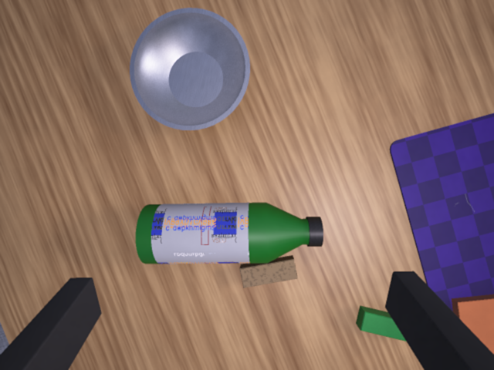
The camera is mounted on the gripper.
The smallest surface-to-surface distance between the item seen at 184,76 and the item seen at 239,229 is 7.4cm.
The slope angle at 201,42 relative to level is 37°.
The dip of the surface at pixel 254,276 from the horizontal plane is 0°.
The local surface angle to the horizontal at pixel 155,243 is 6°.
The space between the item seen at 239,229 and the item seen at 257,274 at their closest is 0.9cm.
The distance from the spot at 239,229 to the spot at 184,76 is 18.0cm.
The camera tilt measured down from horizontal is 87°.
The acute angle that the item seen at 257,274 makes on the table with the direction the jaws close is 10°.
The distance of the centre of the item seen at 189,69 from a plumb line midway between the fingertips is 16.4cm.
